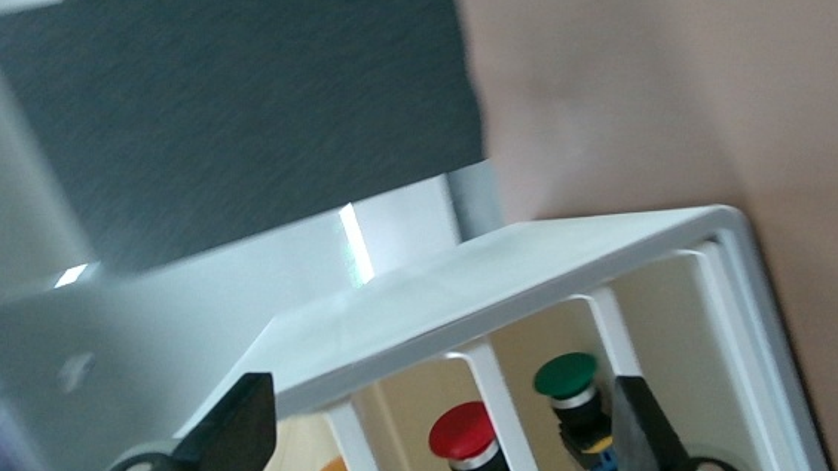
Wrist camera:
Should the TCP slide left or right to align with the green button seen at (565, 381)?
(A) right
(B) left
(A)
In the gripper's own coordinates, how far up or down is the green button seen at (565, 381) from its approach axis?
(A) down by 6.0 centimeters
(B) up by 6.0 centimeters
(A)
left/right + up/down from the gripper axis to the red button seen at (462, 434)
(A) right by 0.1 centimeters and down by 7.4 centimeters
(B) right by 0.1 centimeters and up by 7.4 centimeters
(A)
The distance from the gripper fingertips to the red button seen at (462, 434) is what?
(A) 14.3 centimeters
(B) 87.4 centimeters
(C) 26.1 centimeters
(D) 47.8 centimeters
(A)
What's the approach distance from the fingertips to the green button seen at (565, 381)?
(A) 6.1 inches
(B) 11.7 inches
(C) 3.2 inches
(A)
